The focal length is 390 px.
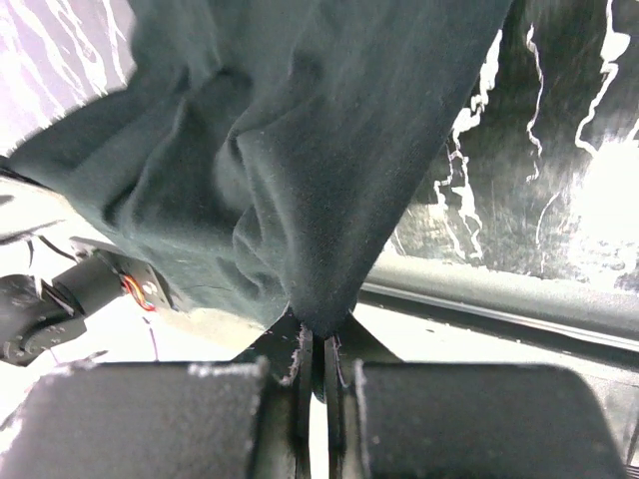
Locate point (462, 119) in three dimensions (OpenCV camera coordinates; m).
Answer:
(0.061, -0.055, 0.172)

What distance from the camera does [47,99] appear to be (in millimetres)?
369

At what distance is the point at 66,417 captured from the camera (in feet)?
0.10

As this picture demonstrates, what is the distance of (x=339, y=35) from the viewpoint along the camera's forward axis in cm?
17.7

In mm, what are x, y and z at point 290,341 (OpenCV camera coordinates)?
(-8, 23, 92)

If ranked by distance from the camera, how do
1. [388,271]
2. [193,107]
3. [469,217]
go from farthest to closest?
[388,271]
[193,107]
[469,217]

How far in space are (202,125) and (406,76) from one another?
116 mm

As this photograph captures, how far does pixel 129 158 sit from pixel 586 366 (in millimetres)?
263

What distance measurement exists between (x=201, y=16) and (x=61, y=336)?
0.36m

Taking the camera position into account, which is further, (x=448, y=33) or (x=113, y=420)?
(x=448, y=33)

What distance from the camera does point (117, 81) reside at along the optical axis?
0.29 m

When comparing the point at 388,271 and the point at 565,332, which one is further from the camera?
the point at 388,271

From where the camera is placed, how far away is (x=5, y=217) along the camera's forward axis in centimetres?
20.9

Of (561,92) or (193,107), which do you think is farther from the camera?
(193,107)

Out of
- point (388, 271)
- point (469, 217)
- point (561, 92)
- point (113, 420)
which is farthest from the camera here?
point (388, 271)

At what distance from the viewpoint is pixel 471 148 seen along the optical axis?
0.18m

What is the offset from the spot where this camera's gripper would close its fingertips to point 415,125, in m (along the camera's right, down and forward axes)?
(0.038, -0.066, 0.004)

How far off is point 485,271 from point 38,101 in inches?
17.18

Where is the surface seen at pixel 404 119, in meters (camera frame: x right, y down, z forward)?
(0.032, -0.050, 0.156)

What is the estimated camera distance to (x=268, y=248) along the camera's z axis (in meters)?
0.16

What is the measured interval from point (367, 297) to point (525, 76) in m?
0.16

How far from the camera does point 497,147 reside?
16.9 centimetres

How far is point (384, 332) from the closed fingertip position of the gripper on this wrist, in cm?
13.4

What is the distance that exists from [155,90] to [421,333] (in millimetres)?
227

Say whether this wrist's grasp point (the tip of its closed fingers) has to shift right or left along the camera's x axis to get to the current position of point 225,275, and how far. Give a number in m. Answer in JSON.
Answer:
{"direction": "left", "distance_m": 0.051}

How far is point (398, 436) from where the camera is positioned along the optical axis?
31 mm

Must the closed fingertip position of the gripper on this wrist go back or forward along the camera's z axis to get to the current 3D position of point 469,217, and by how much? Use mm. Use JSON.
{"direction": "forward", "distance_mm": 44}
